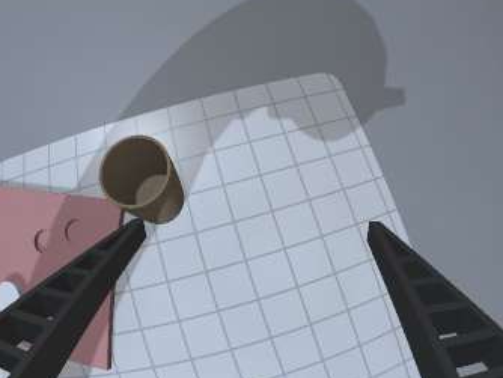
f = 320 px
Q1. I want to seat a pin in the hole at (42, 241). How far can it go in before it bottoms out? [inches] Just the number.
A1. 0.2

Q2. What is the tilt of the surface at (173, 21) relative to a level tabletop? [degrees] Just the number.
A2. 0

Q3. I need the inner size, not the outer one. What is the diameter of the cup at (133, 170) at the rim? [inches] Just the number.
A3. 1.7

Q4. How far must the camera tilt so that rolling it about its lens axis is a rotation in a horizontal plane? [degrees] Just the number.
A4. 17

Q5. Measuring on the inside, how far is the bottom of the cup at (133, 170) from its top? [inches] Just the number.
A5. 2.3

